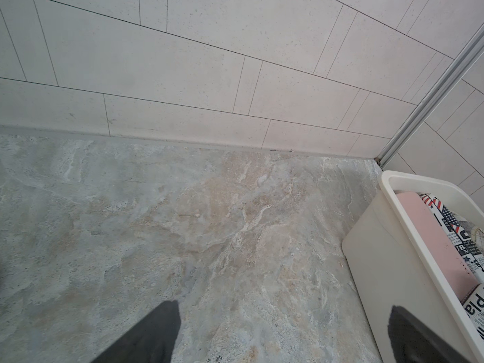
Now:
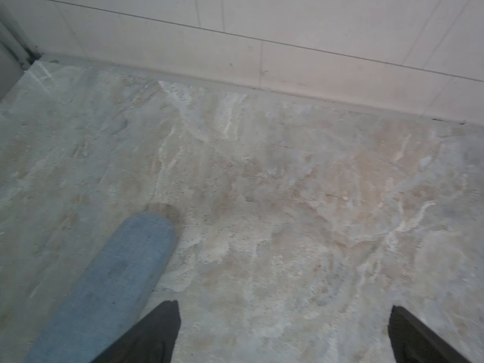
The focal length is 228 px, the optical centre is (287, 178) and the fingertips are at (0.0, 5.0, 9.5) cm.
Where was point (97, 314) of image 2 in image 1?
out of view
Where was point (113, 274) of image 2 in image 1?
out of view
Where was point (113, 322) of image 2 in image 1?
out of view
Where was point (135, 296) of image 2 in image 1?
out of view
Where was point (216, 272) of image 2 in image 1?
[53, 309]
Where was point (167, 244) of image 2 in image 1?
out of view
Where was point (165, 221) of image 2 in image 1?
out of view
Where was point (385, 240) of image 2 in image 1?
[232, 239]
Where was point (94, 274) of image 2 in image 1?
out of view
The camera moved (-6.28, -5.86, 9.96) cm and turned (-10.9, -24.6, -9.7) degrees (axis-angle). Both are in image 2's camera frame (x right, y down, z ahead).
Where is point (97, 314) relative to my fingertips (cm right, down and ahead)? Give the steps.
Match in image 1: out of view, so can't triangulate
Depth by eye ≈ 20.5 cm
Right of the camera ≈ -17.1 cm
Down from the camera ≈ 11.4 cm
From the fingertips = (right, down, depth) − fingertips = (-17.1, 11.4, 20.5) − (0.0, 5.0, 9.5) = (-17.1, 6.4, 11.0) cm
Between the fingers? no
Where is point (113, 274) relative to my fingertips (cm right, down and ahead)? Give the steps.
Match in image 1: out of view, so can't triangulate
Depth by eye ≈ 21.7 cm
Right of the camera ≈ -16.5 cm
Down from the camera ≈ 8.5 cm
From the fingertips = (right, down, depth) − fingertips = (-16.5, 8.5, 21.7) − (0.0, 5.0, 9.5) = (-16.5, 3.5, 12.2) cm
Between the fingers? no
